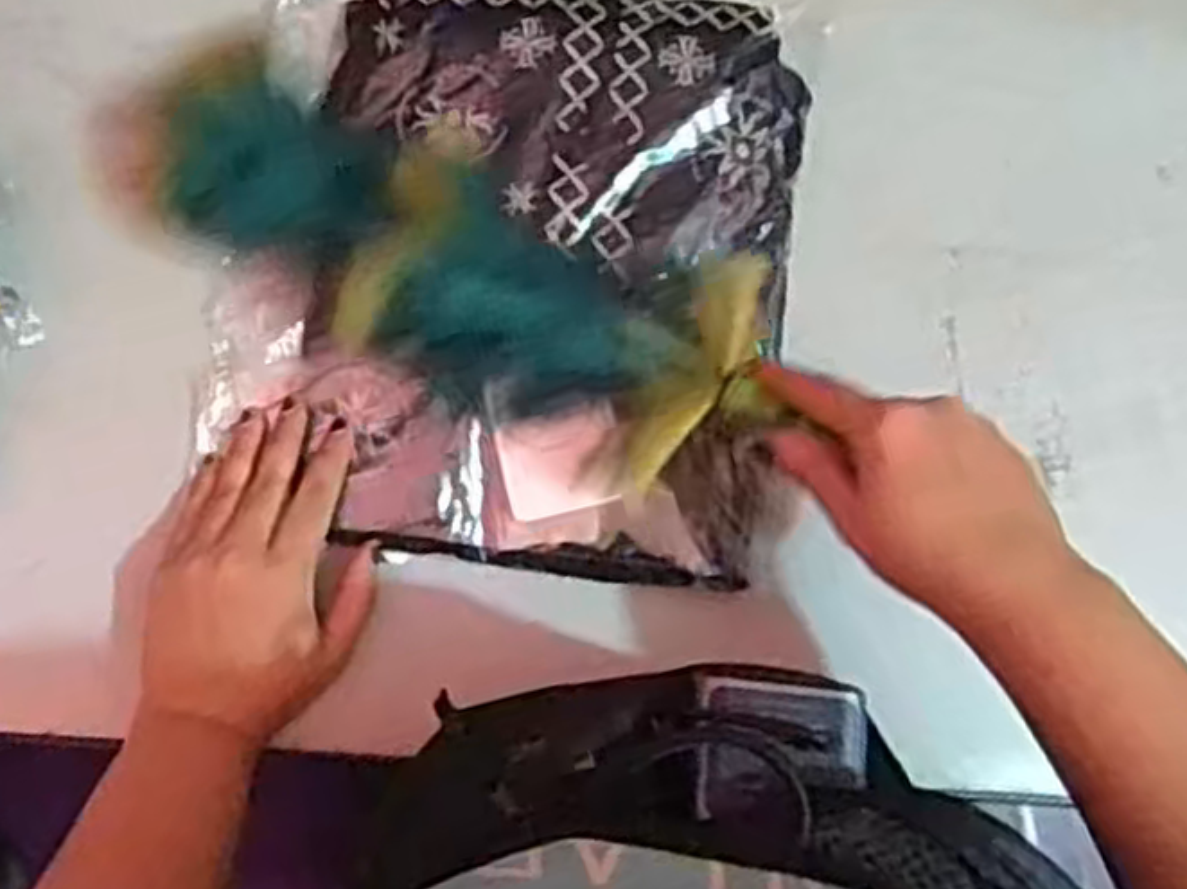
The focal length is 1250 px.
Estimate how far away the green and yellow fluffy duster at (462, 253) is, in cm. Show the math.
Edge pixels: (105, 114), (776, 410)
Physical span ≈ 34.1 cm
Apparent span = √((776 − 105)² + (410 − 114)²) = 733 px
Distance from the camera = focal length × physical span ÷ apparent span = 1250 × 34.1 ÷ 733 = 58.2 cm
